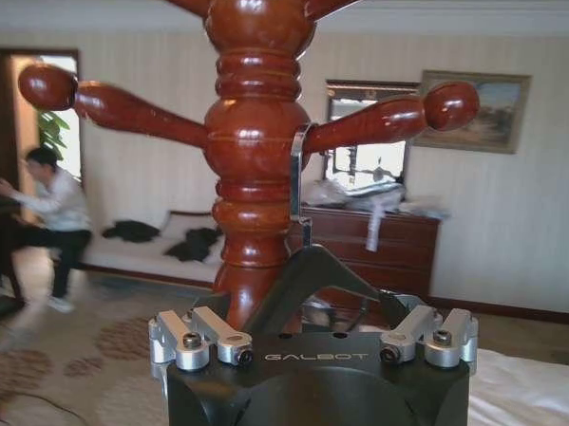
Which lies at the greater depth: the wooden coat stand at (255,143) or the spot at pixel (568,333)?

the spot at pixel (568,333)

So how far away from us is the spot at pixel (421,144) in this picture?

3.15 m

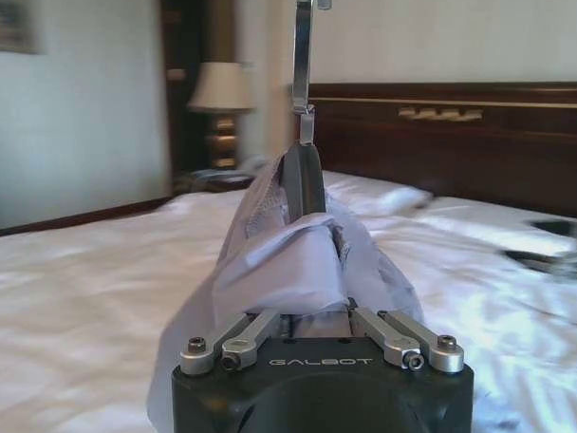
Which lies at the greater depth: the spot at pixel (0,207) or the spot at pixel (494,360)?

the spot at pixel (0,207)

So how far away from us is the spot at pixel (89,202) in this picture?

3.38 m

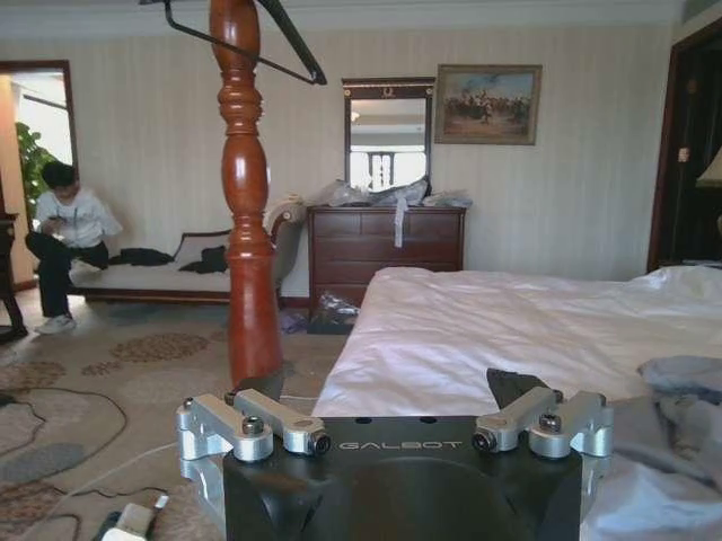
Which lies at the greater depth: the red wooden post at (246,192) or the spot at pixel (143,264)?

the spot at pixel (143,264)

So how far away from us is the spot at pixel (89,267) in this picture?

3.29 m

